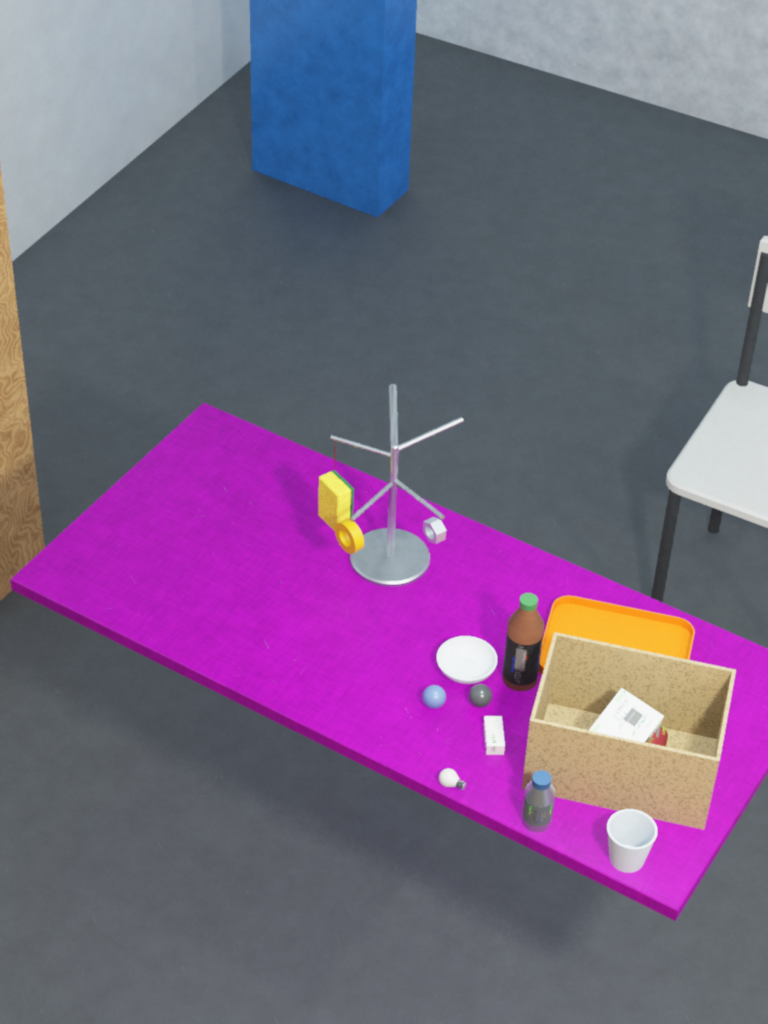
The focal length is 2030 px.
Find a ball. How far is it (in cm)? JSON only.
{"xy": [480, 695], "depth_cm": 340.3}
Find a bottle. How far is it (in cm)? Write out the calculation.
Location: (538, 802)
Edges: (524, 799), (553, 803)
Size in pixels = √((553 − 524)² + (803 − 799)²) = 29 px
Real size ≈ 4.6 cm
Depth = focal length × real size ÷ size in pixels = 2030 × 4.6 ÷ 29 = 322.0 cm
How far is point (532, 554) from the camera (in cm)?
370.8
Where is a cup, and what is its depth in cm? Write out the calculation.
Location: (630, 839)
Edges: (632, 810), (632, 871)
Size in pixels = 871 − 810 = 61 px
Real size ≈ 9.5 cm
Depth = focal length × real size ÷ size in pixels = 2030 × 9.5 ÷ 61 = 316.1 cm
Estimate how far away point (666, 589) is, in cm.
476.3
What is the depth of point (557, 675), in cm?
338.7
